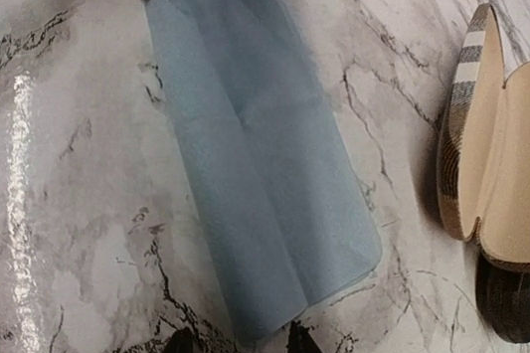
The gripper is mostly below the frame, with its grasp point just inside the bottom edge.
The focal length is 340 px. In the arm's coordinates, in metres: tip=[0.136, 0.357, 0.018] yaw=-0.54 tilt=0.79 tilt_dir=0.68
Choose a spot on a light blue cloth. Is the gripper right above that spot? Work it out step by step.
Light blue cloth: at (291, 236)
Spot straight below the gripper: (231, 340)
Offset right in the image ≈ 0.022 m
Offset up in the image ≈ 0.035 m
Image right, in the arm's axes = (cos(yaw), sin(yaw)) = (cos(-0.54), sin(-0.54)) = (0.858, -0.514)
Image up, in the arm's axes = (-sin(yaw), cos(yaw)) = (0.514, 0.858)
Move = offset right × image right + offset up × image up = 0.022 × (0.858, -0.514) + 0.035 × (0.514, 0.858) = (0.037, 0.019) m
Target = tip + move = (0.136, 0.357) + (0.037, 0.019) = (0.173, 0.376) m
Length of the move = √(0.037² + 0.019²) = 0.042 m
Lined up (within 0.02 m)? 0.042 ≥ 0.02, so no
